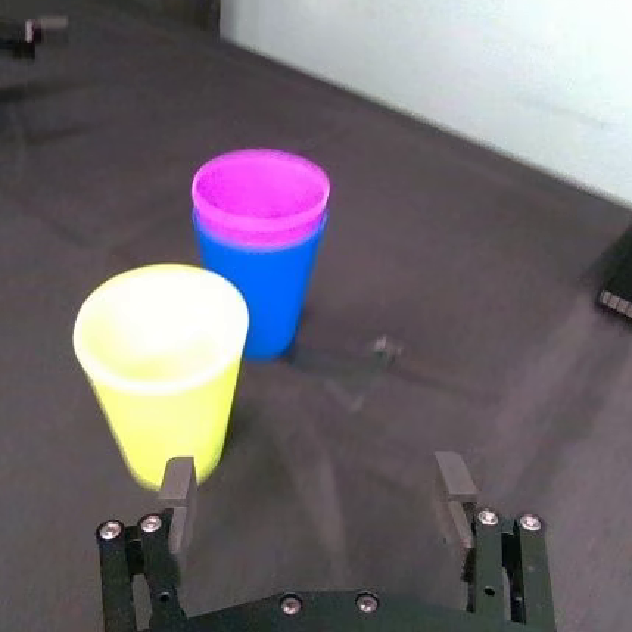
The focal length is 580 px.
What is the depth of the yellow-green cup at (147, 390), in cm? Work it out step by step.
Actual span ≈ 9.3 cm
Edges: (131, 472), (173, 264)
Apparent span = √((173 - 131)² + (472 - 264)²) = 212 px
Distance = focal length · actual span / apparent span = 580 · 9.3 / 212 = 25.4 cm
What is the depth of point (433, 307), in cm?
35.7
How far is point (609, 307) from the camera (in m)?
0.358
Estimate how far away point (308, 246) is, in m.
0.269
